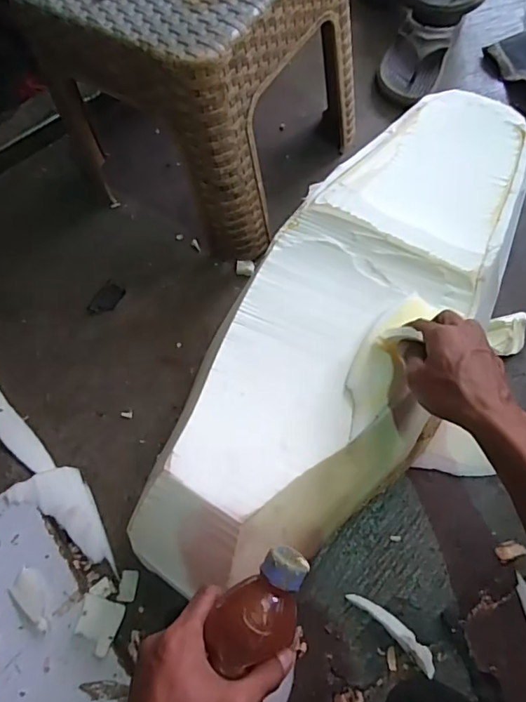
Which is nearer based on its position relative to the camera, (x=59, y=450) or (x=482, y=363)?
(x=482, y=363)

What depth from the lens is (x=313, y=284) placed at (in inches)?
22.74

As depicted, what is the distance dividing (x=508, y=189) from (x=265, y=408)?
0.410m

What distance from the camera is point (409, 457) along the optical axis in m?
0.549

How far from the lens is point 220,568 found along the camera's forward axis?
0.429 metres

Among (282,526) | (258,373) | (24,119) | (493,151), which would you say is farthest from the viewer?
(24,119)

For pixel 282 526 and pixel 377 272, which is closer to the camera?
pixel 282 526

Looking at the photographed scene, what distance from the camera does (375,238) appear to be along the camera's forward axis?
1.898 ft

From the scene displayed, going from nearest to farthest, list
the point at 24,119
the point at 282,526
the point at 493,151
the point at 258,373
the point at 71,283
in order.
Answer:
the point at 282,526, the point at 258,373, the point at 493,151, the point at 71,283, the point at 24,119

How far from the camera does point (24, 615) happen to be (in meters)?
0.551

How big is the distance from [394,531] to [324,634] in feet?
0.444

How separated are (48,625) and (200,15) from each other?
2.151 feet

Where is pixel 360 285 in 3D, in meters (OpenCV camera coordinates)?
(0.114, -0.075, 0.568)

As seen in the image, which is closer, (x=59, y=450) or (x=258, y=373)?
(x=258, y=373)

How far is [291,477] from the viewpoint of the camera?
44.9 centimetres

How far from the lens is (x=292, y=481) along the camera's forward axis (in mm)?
446

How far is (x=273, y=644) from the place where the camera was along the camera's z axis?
0.344 m

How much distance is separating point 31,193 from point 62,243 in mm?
111

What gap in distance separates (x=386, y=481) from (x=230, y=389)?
7.87 inches

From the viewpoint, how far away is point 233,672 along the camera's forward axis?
0.331m

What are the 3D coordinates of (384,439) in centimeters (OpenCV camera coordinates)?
(12.7, 9.1, 50.2)

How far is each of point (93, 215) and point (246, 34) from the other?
0.389 meters

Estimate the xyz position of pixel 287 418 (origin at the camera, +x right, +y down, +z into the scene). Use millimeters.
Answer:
(25, 68, 493)
